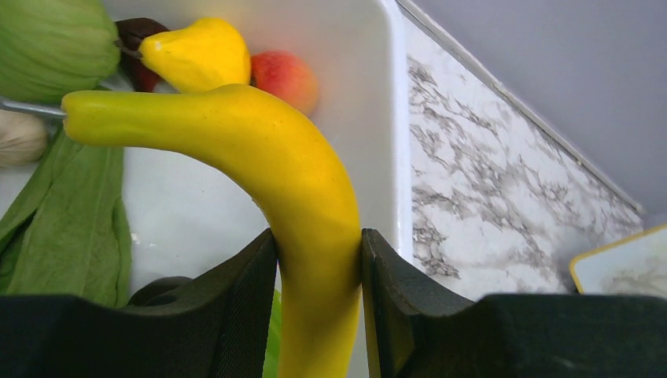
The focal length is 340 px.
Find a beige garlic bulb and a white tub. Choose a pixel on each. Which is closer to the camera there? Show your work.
Beige garlic bulb: at (23, 134), depth ≈ 22.4 cm
White tub: at (195, 218), depth ≈ 30.1 cm
Compare the depths: 22.4 < 30.1
Answer: beige garlic bulb
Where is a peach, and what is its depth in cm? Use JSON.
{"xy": [283, 76], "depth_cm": 29.5}
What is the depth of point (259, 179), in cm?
11.0
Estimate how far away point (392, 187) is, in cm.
24.0
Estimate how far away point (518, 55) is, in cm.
55.2
